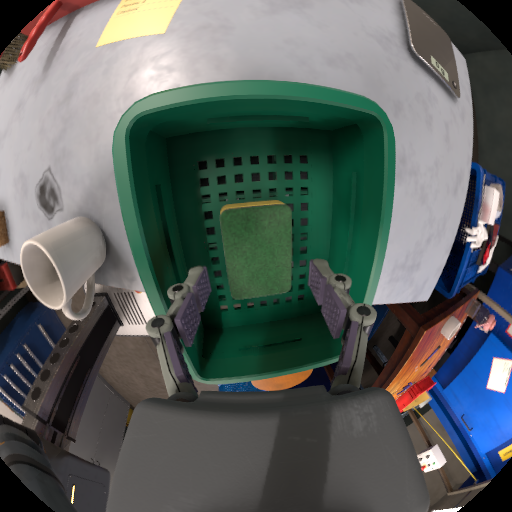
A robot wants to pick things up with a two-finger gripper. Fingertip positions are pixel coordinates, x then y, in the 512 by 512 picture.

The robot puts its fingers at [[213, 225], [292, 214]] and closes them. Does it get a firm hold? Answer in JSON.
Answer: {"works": true}

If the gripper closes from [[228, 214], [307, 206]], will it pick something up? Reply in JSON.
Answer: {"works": false, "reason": "finger_hits_object"}

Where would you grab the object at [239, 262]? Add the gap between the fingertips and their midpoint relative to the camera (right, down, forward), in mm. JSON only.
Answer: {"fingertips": [[214, 251], [295, 242]], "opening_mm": 87, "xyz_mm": [0, -10, 207]}

